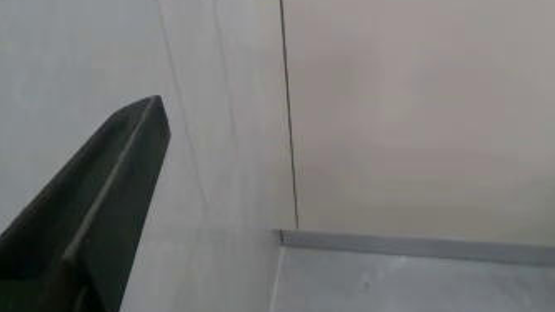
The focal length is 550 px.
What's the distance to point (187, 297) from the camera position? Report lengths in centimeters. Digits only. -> 40.9
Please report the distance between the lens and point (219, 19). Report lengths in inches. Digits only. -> 16.6
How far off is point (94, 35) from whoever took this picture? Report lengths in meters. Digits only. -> 0.241
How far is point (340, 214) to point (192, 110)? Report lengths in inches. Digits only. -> 16.0
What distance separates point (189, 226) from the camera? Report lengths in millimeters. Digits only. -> 393
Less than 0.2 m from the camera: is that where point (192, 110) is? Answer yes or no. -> no
